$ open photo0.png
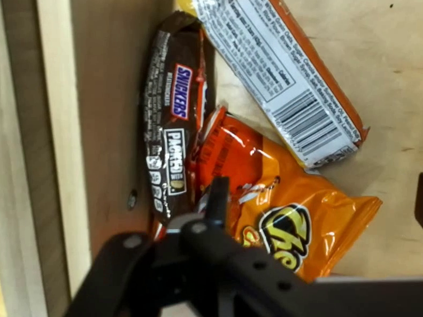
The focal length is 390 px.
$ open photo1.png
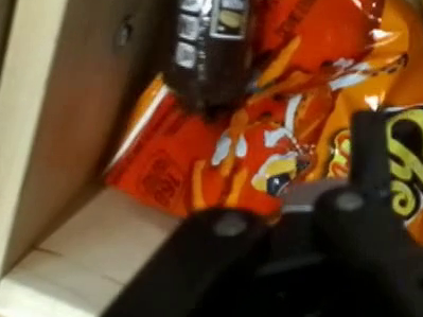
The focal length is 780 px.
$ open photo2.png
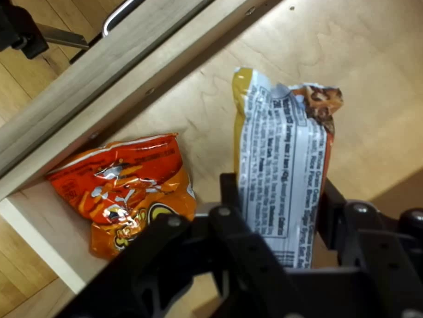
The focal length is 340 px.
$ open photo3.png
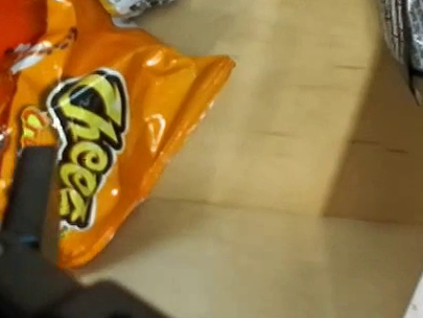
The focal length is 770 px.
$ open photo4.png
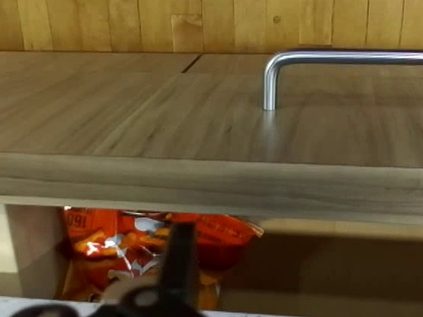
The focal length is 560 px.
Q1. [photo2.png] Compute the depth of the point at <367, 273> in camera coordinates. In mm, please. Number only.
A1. 88

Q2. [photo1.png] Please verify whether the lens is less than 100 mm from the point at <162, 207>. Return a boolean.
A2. False

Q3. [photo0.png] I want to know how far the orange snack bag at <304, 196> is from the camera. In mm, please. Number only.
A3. 215

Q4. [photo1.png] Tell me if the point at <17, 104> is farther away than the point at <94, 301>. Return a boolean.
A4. False

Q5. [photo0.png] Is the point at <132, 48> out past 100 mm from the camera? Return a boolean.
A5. True

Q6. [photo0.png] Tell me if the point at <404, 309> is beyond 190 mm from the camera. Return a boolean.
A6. False

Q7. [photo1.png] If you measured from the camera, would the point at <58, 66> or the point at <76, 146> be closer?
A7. point at <58, 66>

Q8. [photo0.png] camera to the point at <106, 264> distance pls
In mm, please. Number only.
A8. 105

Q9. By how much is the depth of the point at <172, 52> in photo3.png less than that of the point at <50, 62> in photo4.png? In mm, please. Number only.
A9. 624

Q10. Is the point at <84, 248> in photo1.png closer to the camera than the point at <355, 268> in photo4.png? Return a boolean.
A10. True

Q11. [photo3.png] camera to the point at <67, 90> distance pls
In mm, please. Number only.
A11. 262

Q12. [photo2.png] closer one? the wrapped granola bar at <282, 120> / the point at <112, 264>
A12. point at <112, 264>

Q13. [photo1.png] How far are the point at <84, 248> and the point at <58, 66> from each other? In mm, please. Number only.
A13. 74

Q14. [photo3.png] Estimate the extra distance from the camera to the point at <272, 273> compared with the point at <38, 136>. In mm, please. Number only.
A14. 57

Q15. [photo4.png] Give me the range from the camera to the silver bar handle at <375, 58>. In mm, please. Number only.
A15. 282

